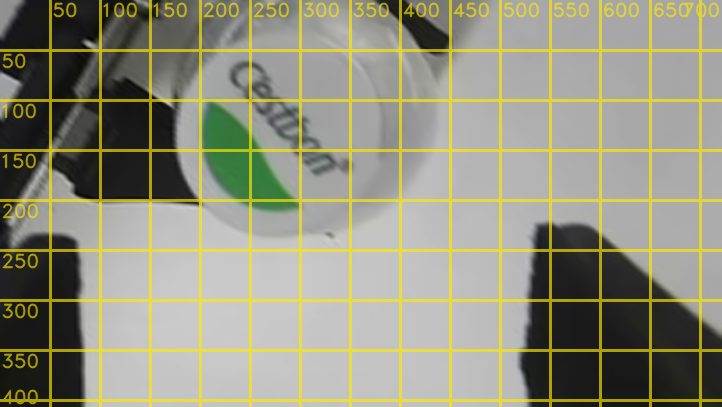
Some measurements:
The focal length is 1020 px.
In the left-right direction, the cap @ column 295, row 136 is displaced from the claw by 1 mm left.
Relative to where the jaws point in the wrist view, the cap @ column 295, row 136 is 8 mm up.
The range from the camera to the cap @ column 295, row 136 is 143 mm.
